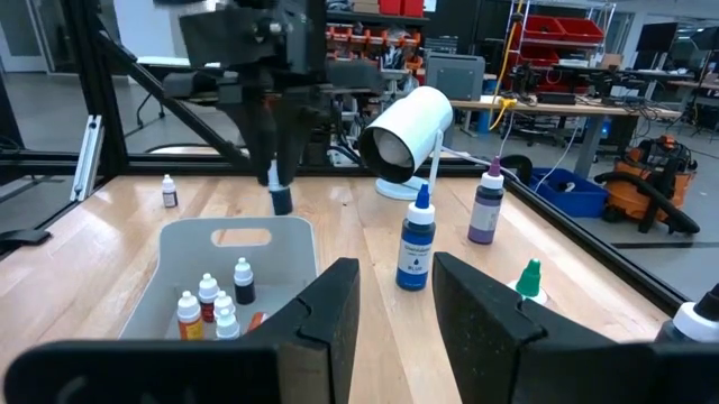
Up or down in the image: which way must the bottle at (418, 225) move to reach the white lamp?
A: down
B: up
B
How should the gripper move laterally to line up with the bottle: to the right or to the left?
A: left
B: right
B
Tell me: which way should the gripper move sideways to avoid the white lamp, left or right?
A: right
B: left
B
